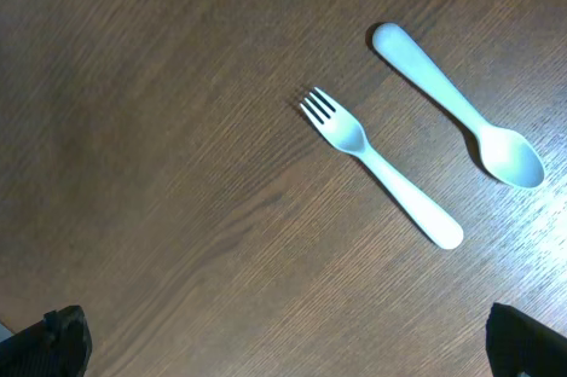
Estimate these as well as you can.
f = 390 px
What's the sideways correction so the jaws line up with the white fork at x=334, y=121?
For the white fork at x=334, y=121: 0.040m to the right.
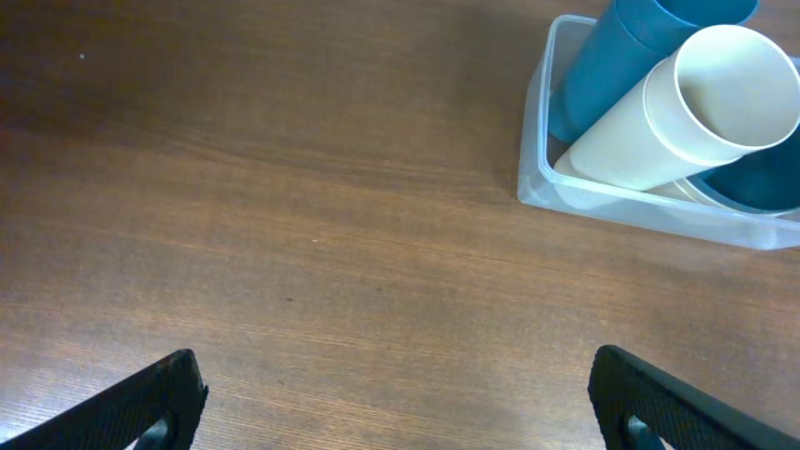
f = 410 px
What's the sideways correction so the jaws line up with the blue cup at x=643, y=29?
For the blue cup at x=643, y=29: 0.181m to the right.
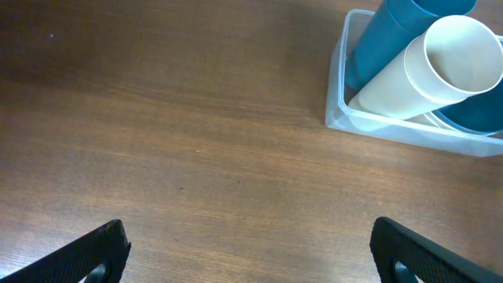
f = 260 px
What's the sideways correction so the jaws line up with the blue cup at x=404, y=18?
For the blue cup at x=404, y=18: 0.181m to the right.
